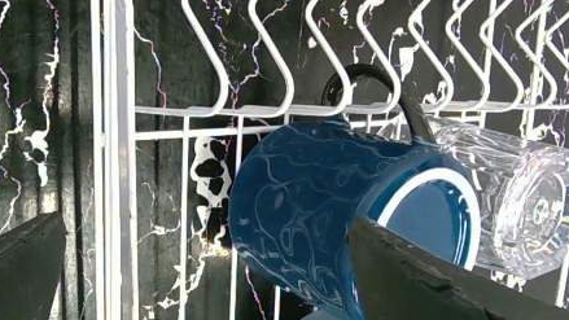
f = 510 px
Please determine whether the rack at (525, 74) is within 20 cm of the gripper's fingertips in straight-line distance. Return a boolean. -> False
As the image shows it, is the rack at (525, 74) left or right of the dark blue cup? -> right
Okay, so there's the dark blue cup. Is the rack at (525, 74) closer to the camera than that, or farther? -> farther
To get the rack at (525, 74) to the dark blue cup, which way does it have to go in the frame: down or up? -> down
